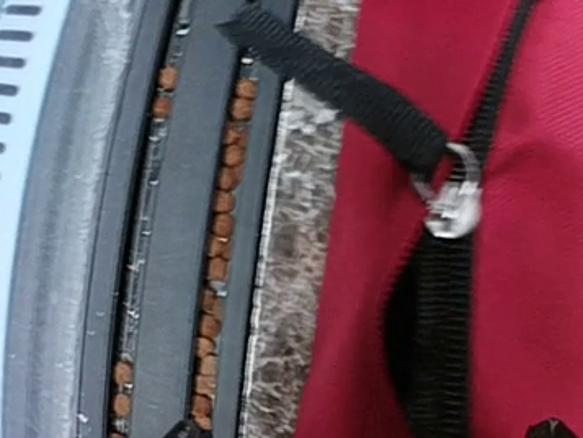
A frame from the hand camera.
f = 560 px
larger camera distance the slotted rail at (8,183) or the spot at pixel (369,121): the slotted rail at (8,183)
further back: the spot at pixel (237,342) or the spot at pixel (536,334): the spot at pixel (237,342)
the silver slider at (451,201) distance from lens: 97 mm
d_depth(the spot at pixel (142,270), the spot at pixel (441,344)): 97 mm
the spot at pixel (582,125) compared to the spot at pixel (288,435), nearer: the spot at pixel (582,125)
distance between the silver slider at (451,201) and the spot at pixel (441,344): 26 mm
